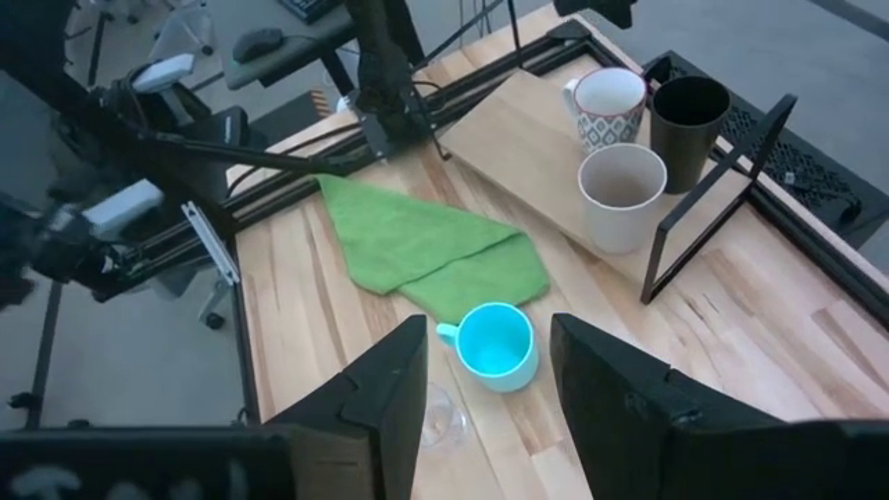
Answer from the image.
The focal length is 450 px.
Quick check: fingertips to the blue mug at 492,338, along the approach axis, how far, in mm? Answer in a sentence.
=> Moving straight along its axis, the tool tip reaches the level of the blue mug at 492,338 after 381 millimeters.
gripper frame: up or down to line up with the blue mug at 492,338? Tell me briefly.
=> It's down.
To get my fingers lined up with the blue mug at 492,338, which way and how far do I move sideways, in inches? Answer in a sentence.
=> Seen from the wrist camera, the blue mug at 492,338 is offset from the fingertips by 1.8 inches right.
